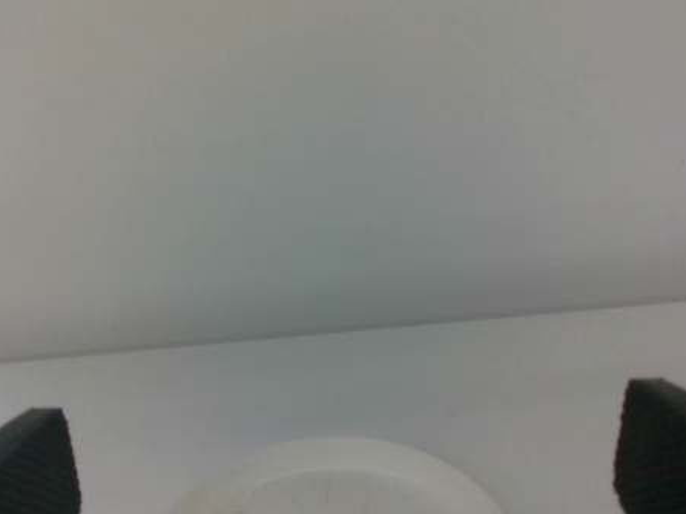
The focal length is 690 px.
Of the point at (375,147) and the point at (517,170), the point at (375,147) is higher.
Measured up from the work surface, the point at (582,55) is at 21.4 cm.
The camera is 27.8 cm above the work surface.
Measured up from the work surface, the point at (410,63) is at 21.9 cm.
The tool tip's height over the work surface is 20.4 cm.
